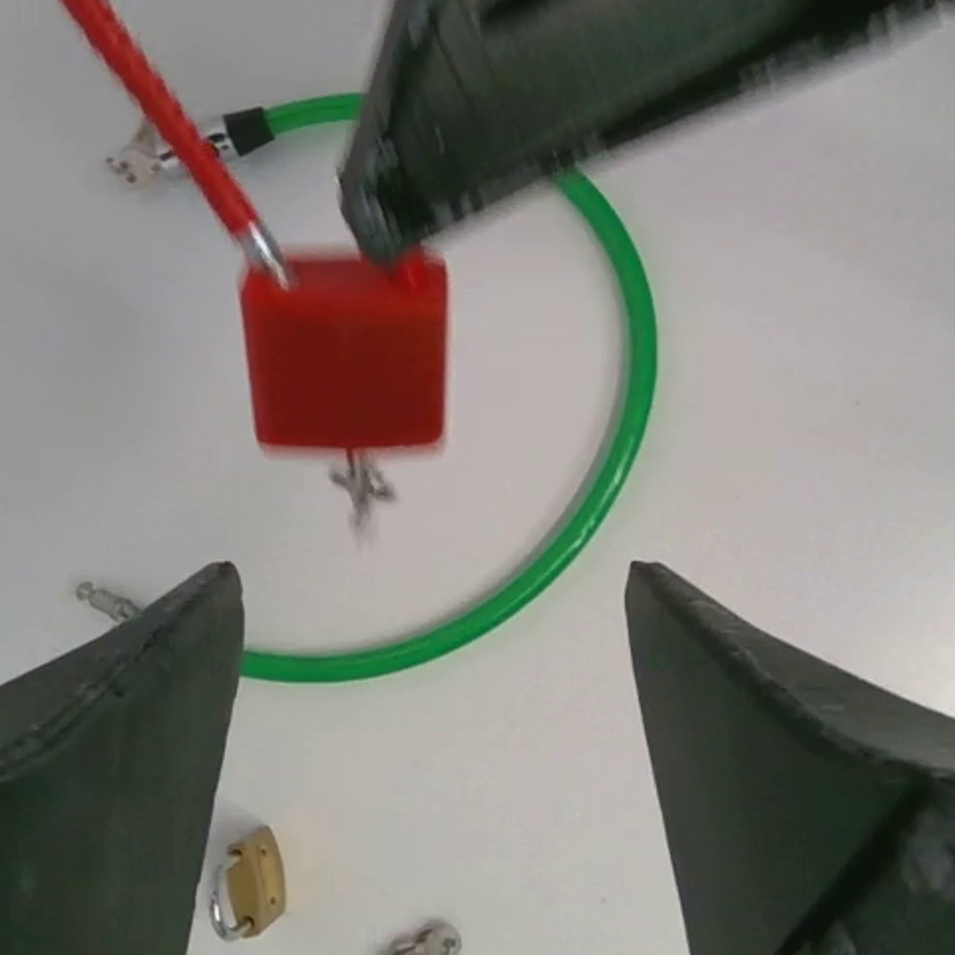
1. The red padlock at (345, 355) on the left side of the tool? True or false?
True.
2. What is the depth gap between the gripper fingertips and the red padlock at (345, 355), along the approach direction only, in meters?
0.021 meters from the fingertips.
